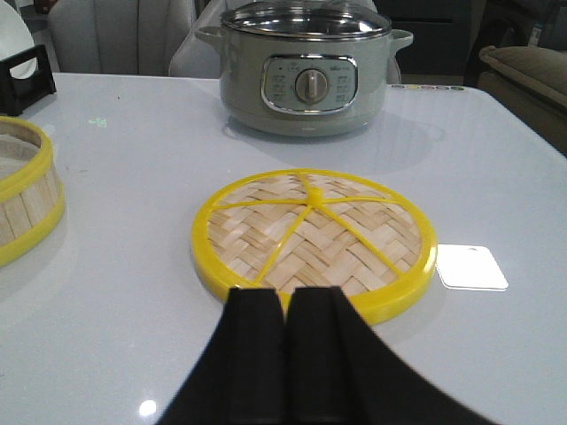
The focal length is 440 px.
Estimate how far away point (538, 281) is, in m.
0.37
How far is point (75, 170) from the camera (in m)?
0.52
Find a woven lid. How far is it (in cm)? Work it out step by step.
Pixel: (284, 230)
Edge pixels: (195, 221), (434, 261)
Apparent size = sqrt((434 - 195)^2 + (261 - 221)^2) = 242 px
Physical size ≈ 20.9 cm
Depth = focal length * physical size / apparent size = 440 * 20.9 / 242 = 38.0 cm
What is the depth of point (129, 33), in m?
1.44
